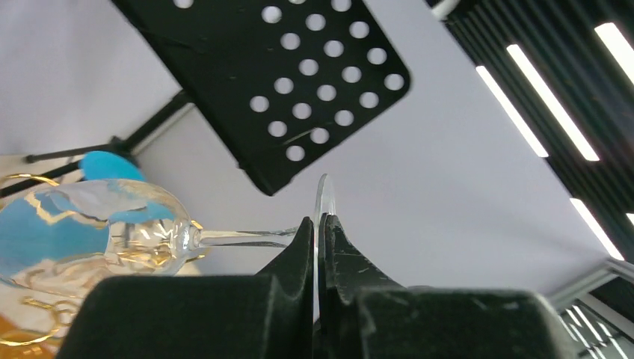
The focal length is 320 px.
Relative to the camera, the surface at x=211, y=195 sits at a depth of 38.2 inches.
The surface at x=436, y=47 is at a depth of 32.4 inches.
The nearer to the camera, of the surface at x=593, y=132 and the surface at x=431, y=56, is the surface at x=431, y=56.
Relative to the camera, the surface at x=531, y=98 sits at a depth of 111.2 inches.
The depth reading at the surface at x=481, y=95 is 32.3 inches.
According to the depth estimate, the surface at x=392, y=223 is 35.3 inches from the camera.
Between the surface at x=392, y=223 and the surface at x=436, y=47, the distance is 18.7 inches.
